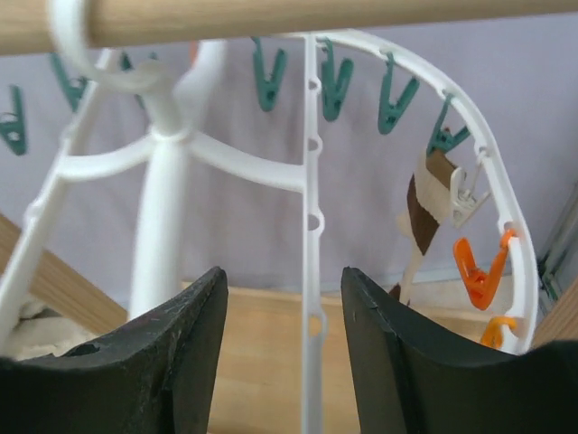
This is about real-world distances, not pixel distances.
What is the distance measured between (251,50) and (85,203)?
0.359 m

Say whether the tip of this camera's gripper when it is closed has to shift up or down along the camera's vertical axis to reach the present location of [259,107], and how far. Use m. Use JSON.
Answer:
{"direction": "up", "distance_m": 0.149}

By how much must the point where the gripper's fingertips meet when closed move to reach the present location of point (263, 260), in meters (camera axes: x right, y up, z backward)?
(-0.043, -0.055, -0.534)

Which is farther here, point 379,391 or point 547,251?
point 547,251

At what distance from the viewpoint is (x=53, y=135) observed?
1.623 feet

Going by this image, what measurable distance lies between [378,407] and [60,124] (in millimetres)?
520

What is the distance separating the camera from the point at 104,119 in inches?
18.34

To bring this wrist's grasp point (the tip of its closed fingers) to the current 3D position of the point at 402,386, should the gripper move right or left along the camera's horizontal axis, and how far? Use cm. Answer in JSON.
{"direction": "right", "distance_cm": 2.2}

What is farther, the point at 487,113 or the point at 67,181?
the point at 487,113

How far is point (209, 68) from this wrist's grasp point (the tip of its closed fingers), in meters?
0.169

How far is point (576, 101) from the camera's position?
0.428 metres

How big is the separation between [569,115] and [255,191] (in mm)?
401

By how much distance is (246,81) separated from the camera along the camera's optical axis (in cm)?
43.3

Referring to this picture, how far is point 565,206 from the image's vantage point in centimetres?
56.3

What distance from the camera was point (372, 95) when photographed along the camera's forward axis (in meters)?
0.446

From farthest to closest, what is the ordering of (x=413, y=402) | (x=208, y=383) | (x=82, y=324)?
(x=82, y=324) > (x=208, y=383) > (x=413, y=402)

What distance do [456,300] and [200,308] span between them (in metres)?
0.617

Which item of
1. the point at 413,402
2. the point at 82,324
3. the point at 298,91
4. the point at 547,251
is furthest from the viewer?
the point at 547,251

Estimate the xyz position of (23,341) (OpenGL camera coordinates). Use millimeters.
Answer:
(-500, -233, -734)

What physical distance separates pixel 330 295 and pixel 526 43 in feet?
1.399

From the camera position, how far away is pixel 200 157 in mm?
223

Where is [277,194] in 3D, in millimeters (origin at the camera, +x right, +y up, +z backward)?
(-16, 32, -567)

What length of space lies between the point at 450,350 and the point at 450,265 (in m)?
0.653

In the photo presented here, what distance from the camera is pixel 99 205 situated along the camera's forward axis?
59.2 centimetres

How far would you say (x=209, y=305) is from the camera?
114 millimetres

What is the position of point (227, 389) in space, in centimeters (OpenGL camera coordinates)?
(-9.6, -26.7, -60.3)

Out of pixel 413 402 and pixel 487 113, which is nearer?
pixel 413 402
